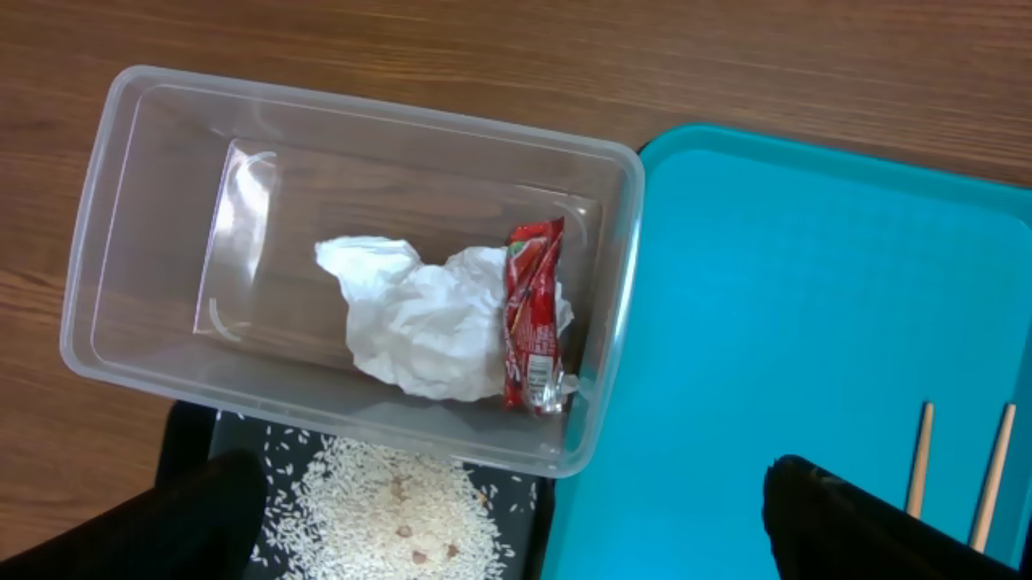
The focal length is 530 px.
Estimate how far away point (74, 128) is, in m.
0.412
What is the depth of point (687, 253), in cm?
37.5
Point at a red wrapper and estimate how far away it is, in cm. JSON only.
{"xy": [536, 240], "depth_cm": 36.0}
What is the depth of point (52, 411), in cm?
40.5
